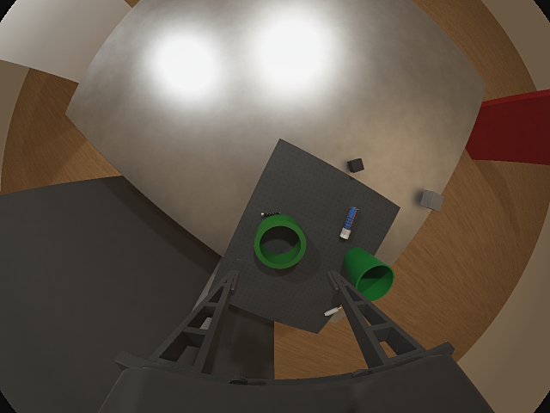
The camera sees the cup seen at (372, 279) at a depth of 0.376m.
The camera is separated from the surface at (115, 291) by 0.410m.
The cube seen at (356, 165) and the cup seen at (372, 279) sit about 0.234m from each other.
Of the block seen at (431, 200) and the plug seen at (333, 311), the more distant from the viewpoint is the plug.
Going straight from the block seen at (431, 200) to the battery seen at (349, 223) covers 0.209m.
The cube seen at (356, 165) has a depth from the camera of 0.370m.
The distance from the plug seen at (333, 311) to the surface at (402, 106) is 0.511m.
